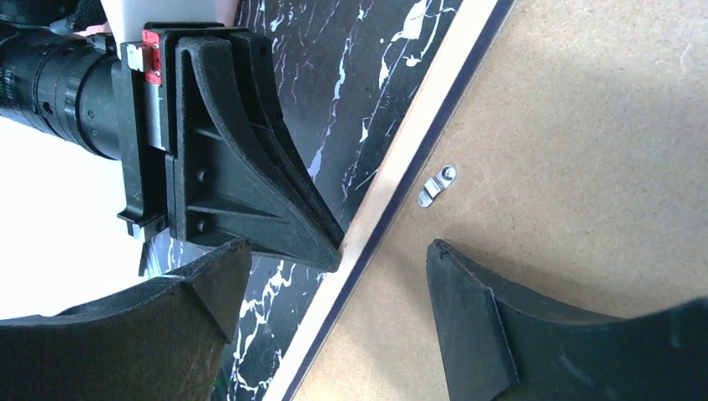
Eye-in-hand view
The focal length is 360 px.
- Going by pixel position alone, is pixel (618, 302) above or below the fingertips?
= below
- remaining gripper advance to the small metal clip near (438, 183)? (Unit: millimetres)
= 23
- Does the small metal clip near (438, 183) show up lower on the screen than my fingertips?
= no
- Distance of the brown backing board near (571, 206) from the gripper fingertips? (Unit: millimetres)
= 86
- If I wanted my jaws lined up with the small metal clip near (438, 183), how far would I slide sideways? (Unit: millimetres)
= 44 to the right
